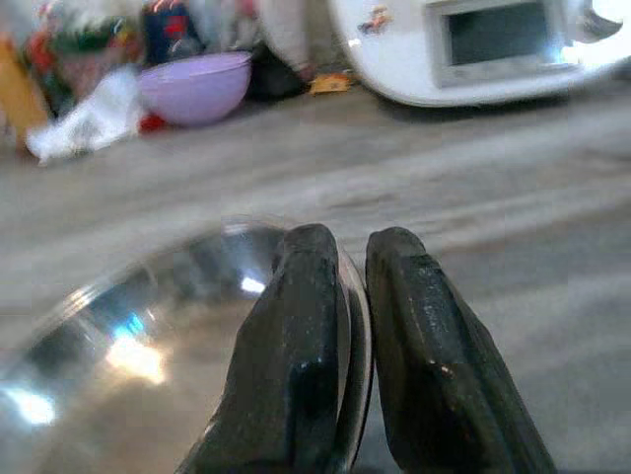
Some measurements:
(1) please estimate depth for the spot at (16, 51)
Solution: 472 mm
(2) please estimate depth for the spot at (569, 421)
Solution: 125 mm
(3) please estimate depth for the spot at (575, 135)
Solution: 310 mm
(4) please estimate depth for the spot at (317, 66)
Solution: 595 mm
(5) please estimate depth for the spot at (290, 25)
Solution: 554 mm
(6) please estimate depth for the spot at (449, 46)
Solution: 371 mm
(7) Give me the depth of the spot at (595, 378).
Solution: 136 mm
